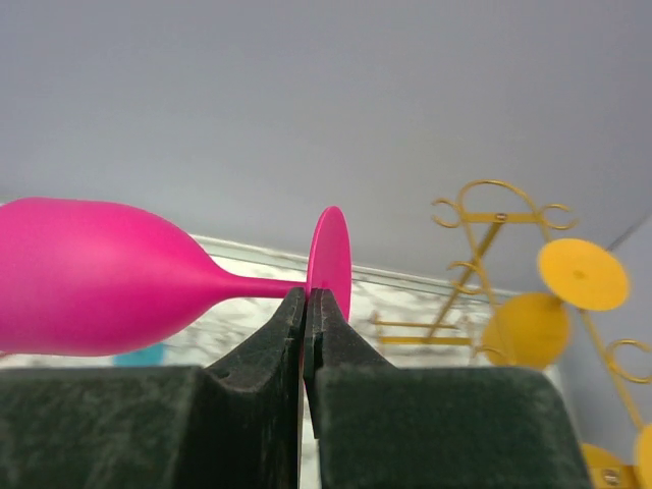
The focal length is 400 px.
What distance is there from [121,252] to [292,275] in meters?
0.56

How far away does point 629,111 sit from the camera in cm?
47.3

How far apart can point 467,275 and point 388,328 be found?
0.24 metres

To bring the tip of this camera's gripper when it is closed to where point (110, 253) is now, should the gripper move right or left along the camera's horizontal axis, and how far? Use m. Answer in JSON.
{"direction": "left", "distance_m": 0.085}

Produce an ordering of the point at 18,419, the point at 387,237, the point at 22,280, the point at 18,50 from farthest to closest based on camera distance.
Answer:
the point at 387,237 > the point at 18,50 > the point at 22,280 > the point at 18,419

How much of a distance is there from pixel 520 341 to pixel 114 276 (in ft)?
1.30

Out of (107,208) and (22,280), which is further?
(107,208)

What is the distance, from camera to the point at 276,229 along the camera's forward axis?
71.8 centimetres

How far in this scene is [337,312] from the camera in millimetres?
115

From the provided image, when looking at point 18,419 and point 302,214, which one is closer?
point 18,419

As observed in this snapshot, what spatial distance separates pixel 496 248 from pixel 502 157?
0.19 m

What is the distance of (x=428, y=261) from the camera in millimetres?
733

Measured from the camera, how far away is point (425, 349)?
2.182ft

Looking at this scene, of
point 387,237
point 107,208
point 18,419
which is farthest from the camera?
point 387,237

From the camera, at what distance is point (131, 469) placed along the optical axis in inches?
1.15

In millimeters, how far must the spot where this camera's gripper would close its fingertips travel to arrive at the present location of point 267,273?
583

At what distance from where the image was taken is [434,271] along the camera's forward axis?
0.75m

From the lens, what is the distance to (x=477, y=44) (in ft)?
1.43

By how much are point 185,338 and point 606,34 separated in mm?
665

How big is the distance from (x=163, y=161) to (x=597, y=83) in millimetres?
595

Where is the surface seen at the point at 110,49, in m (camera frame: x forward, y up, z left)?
(0.494, 0.246, 0.271)

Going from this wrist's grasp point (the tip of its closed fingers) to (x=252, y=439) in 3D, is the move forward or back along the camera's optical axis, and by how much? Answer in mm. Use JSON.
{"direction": "back", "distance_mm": 99}

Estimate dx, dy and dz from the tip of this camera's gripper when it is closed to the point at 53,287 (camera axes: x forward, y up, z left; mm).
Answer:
(14, 1, 106)

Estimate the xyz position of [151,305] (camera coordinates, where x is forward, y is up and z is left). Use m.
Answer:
(0.171, -0.025, 0.076)

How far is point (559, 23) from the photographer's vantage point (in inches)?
16.18

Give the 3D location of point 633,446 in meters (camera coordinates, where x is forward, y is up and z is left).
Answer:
(0.552, -0.279, -0.425)

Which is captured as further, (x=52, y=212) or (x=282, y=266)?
(x=282, y=266)
